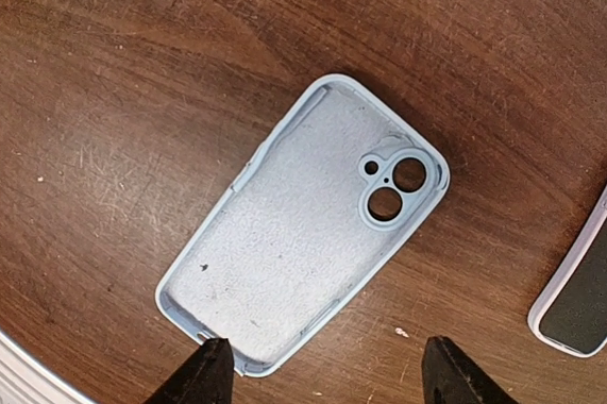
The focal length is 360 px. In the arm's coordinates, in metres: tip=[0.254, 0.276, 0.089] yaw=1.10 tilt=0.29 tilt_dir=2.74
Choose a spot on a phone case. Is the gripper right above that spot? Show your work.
Phone case: pixel (290, 241)
Where the gripper would land: (329, 262)
Gap right in the image ≈ -0.018 m
Gap up in the image ≈ 0.010 m
Image right, in the arm's axes = (cos(yaw), sin(yaw)) = (cos(1.10), sin(1.10)) = (0.454, 0.891)
Image up, in the arm's axes = (-sin(yaw), cos(yaw)) = (-0.891, 0.454)
Move = gap right × image right + gap up × image up = -0.018 × (0.454, 0.891) + 0.010 × (-0.891, 0.454) = (-0.017, -0.011) m
Goal = tip + move = (0.254, 0.276) + (-0.017, -0.011) = (0.237, 0.265) m
Distance to move = √((-0.017)² + (-0.011)²) = 0.02025 m
Lined up (within 0.02 m)? 0.02025 ≥ 0.02, so no
